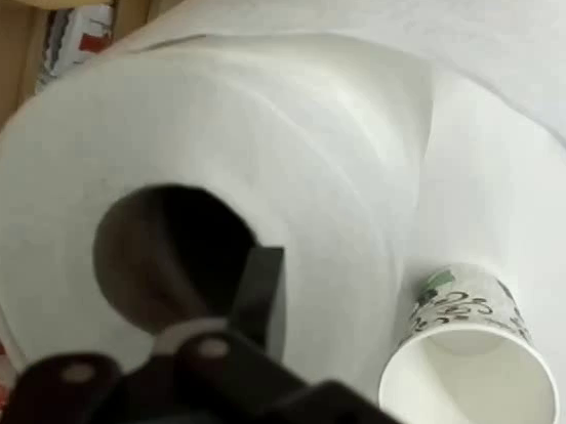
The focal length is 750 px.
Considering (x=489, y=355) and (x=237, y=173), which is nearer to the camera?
(x=237, y=173)

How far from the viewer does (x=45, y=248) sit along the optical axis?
184 millimetres

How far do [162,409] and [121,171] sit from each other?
74 millimetres

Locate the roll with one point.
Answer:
(337,168)

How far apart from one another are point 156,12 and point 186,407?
0.375 m

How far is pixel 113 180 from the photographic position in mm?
174

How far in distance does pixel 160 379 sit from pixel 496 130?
353 millimetres

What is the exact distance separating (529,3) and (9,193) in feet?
0.998

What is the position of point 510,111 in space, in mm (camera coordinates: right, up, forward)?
(132, 59, 426)

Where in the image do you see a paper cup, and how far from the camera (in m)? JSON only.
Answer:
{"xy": [465, 373], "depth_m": 0.453}

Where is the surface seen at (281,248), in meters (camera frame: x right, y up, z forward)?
(0.000, -0.008, 0.156)

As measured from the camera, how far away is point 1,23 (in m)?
0.304

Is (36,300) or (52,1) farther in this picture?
(52,1)

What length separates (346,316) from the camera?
17.6 centimetres

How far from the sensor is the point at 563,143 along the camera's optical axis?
40.5 cm

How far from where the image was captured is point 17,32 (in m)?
0.319

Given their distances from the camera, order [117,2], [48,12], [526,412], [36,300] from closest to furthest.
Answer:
[36,300], [48,12], [526,412], [117,2]

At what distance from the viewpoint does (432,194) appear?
451 mm

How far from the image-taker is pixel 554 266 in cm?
44.8
